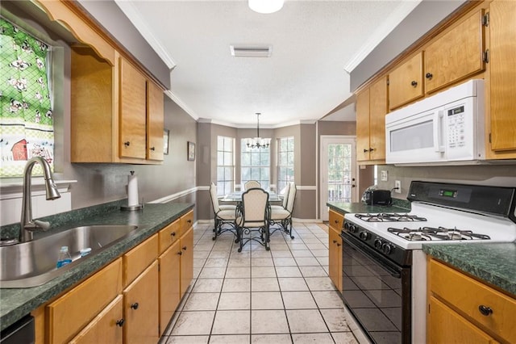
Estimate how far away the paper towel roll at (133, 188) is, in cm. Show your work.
Opposite edges: (132, 174), (133, 207)
Physical size ≈ 29.6 cm
Size in pixels = √((133 − 132)² + (207 − 174)²) = 33 px
Focal length ≈ 240 px
Depth = focal length × physical size / size in pixels = 240 × 29.6 / 33 = 215.3 cm
